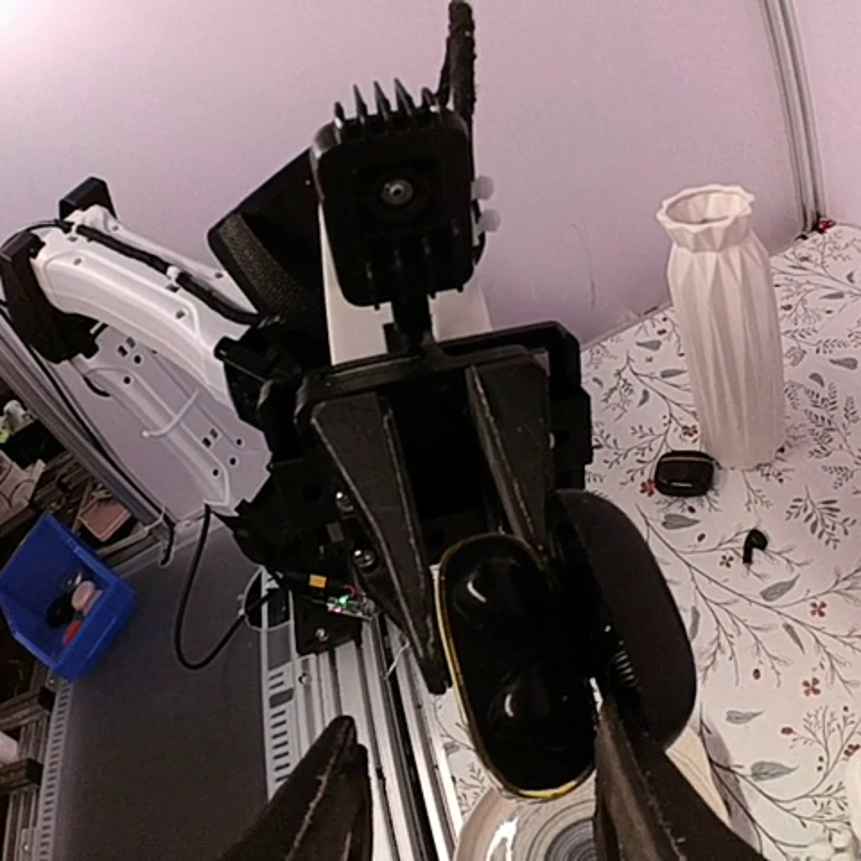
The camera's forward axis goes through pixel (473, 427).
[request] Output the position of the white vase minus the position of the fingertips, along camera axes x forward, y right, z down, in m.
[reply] (0.289, 0.166, -0.165)
